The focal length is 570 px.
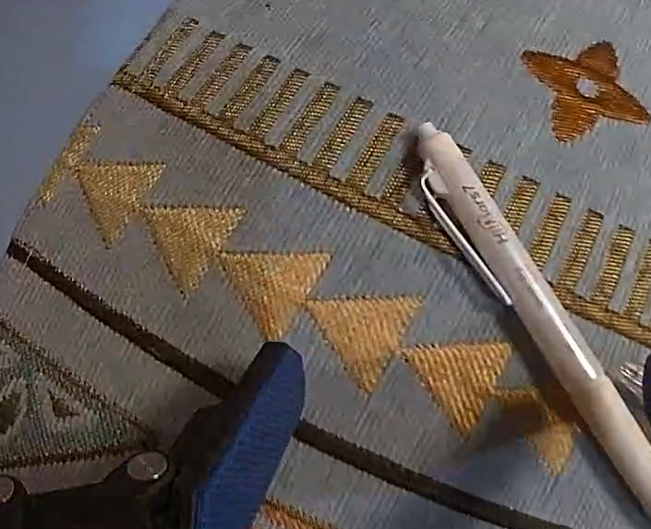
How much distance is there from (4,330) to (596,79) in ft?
0.65

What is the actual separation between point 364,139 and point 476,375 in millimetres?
71

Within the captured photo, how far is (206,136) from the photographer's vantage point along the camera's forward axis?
158mm

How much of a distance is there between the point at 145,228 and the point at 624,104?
0.15 meters

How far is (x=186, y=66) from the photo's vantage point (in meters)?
0.16

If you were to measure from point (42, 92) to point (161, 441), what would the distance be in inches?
4.44

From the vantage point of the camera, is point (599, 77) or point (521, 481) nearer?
point (521, 481)

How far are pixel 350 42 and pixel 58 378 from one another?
0.13 meters

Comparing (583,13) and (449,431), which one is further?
(583,13)

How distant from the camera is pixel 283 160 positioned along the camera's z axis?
0.15 metres

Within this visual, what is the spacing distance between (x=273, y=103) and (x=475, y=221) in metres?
0.07

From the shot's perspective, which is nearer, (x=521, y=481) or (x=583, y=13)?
(x=521, y=481)

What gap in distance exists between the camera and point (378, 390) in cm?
14.0

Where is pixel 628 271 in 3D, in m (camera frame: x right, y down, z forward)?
(0.084, 0.003, 0.142)

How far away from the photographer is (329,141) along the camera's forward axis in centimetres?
15.6

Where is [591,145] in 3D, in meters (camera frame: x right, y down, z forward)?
(0.078, -0.035, 0.151)

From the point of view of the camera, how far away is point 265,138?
15.7 centimetres

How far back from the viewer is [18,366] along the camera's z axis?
0.480 feet

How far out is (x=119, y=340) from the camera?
5.78 inches

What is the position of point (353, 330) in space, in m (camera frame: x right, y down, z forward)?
(0.007, 0.017, 0.144)

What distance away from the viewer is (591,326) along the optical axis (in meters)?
0.14
